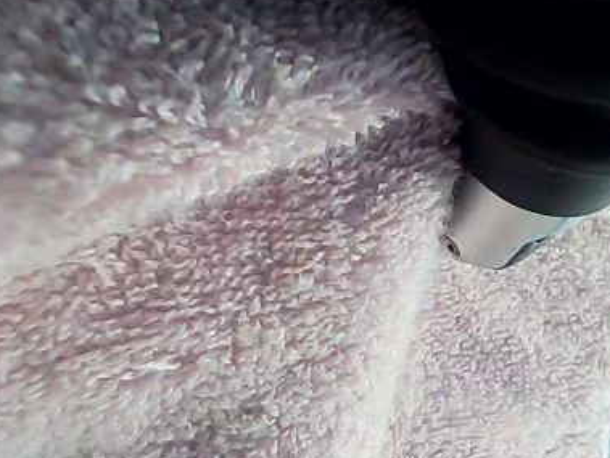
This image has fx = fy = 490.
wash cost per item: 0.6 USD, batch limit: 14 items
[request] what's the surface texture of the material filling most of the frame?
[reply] fuzzy, looped pile like terry towelling
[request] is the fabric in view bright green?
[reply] No, the fabric is a pale pinkish-grey.
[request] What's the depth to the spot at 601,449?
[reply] 124 millimeters
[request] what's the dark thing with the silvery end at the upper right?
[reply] It looks like part of the gripper or a tool, a black rounded body with a silvery metallic tip.
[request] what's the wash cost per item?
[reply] The wash cost is 0.6 USD per item.
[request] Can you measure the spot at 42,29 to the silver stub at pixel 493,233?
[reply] 74 millimeters
